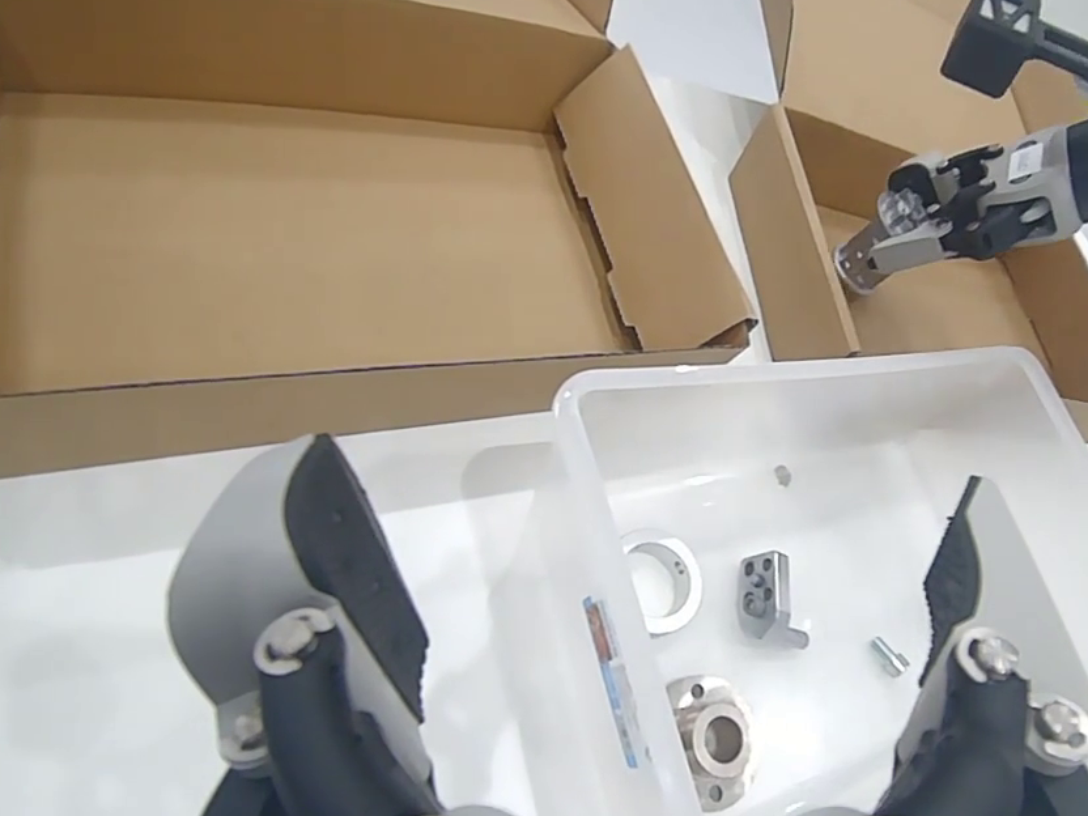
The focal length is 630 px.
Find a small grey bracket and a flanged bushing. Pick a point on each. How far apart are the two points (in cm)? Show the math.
Small grey bracket: at (766, 596), depth: about 31.0 cm
Flanged bushing: at (717, 746), depth: about 27.5 cm
Offset in the image plane: about 6.5 cm
Depth offset = 31.0 - 27.5 = 3.5 cm
Distance = sqrt(offset in the image plane^2 + depth offset^2) = sqrt(6.5^2 + 3.5^2) = 7.4 cm
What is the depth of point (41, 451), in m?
0.21
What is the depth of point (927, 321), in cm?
49.6
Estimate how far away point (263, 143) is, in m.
0.33
